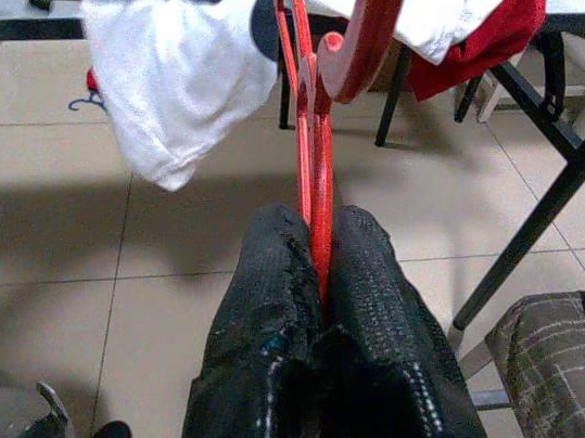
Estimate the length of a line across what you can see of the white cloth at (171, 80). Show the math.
Real size: about 12.7 cm
Opposite edges: (105, 98), (266, 56)
Apparent size = sqrt((266 - 105)^2 + (98 - 56)^2) = 166 px
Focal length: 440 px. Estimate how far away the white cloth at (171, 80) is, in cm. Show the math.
Distance from the camera = focal length * real size / apparent size = 440 * 12.7 / 166 = 33.7 cm
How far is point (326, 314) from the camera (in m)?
0.070
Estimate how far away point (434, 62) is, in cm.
33.0
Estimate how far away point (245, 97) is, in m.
0.358
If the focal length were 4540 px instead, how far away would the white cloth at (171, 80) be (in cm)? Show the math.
Distance from the camera = focal length * real size / apparent size = 4540 * 12.7 / 166 = 347.3 cm
